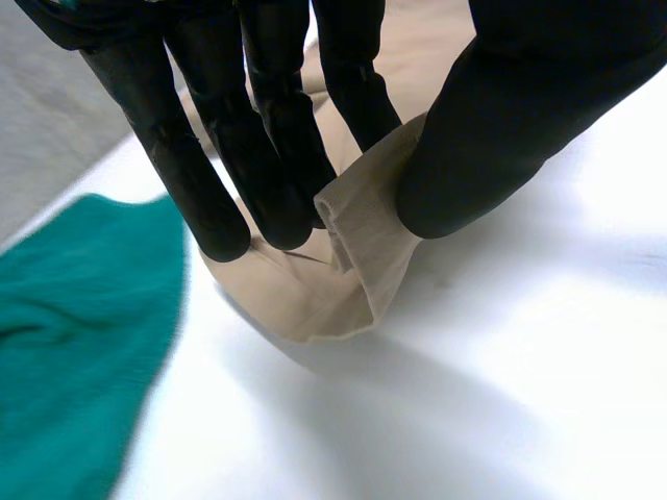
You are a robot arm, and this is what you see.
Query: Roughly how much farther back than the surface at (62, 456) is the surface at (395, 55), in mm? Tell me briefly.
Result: 205 millimetres, approximately.
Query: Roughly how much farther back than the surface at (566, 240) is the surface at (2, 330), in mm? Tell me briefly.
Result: 53 millimetres, approximately.
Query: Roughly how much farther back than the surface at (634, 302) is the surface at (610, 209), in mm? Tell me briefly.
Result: 40 millimetres, approximately.
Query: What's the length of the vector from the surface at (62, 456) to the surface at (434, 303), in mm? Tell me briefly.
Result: Just about 236 millimetres.
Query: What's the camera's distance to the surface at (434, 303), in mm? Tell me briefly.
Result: The depth is 244 millimetres.
